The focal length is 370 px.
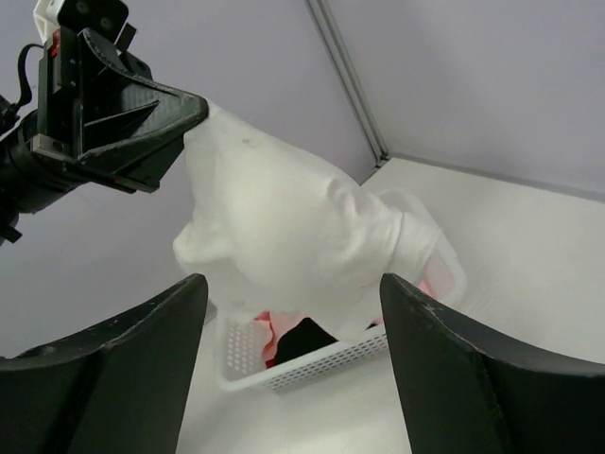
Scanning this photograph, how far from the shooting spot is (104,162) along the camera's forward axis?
0.221 m

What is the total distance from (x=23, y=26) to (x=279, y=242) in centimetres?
60.8

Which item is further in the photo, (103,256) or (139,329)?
(103,256)

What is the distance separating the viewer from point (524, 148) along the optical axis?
609 mm

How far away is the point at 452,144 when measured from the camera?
736mm

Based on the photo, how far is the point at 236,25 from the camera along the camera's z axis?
27.05 inches

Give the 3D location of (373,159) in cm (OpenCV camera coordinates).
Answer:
(18.4, -18.2, 95.2)

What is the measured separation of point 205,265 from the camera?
239 mm

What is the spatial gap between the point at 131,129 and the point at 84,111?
32 millimetres

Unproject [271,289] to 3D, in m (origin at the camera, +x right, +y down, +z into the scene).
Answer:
(-0.018, 0.034, 0.214)

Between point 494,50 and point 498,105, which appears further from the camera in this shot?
point 498,105

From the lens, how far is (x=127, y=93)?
0.760ft

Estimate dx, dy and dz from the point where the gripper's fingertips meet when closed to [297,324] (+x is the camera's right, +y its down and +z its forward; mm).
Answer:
(-3, 109, 357)

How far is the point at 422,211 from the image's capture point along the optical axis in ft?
1.766

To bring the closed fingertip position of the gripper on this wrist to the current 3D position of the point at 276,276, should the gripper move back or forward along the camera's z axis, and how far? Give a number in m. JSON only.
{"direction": "forward", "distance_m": 0.056}

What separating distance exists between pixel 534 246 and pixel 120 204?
692mm

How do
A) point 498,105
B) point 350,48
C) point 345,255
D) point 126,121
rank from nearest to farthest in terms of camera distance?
point 345,255 → point 126,121 → point 498,105 → point 350,48

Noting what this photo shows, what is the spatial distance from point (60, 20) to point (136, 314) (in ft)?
0.873

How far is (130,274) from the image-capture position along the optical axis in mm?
729

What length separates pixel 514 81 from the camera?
1.779ft

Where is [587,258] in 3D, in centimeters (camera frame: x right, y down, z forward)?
(37.6, 3.8, 48.2)

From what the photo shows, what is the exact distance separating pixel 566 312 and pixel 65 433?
533mm

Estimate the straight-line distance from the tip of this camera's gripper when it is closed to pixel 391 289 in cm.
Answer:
3.9

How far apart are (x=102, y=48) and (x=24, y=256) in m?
0.543

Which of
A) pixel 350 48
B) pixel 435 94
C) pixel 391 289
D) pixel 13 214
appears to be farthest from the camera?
pixel 350 48

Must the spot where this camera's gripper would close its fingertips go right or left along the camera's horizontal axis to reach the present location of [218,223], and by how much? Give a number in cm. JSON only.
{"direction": "left", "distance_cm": 4.6}

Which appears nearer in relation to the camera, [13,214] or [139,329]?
[139,329]
